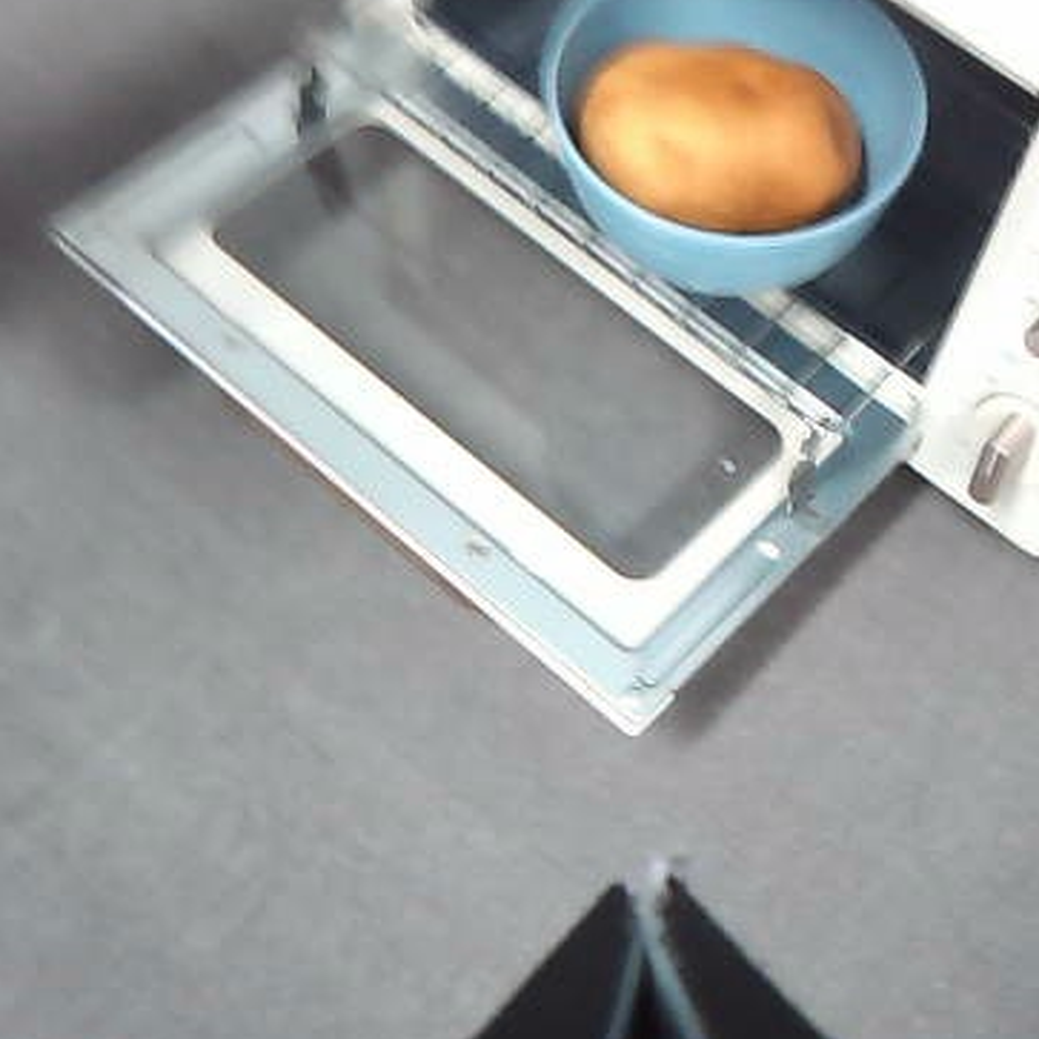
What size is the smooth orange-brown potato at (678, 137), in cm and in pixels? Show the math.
True span ~ 9.0 cm
Opposite edges: (579, 137), (860, 137)
Apparent span = 860 - 579 = 281 px
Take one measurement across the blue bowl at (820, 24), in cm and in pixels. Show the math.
True span ~ 11.7 cm
Opposite edges: (559, 137), (923, 137)
Apparent span = 923 - 559 = 364 px
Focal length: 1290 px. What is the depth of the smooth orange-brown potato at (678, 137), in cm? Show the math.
Distance = focal length * true span / apparent span = 1290 * 9.0 / 281 = 41.3 cm
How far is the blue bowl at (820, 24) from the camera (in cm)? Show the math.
Distance = focal length * true span / apparent span = 1290 * 11.7 / 364 = 41.5 cm
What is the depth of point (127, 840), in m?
0.442
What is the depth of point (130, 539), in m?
0.485
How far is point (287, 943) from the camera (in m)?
0.434
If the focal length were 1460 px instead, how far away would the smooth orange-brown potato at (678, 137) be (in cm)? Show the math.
Distance = focal length * true span / apparent span = 1460 * 9.0 / 281 = 46.8 cm
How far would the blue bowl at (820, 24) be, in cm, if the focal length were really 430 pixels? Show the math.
Distance = focal length * true span / apparent span = 430 * 11.7 / 364 = 13.8 cm
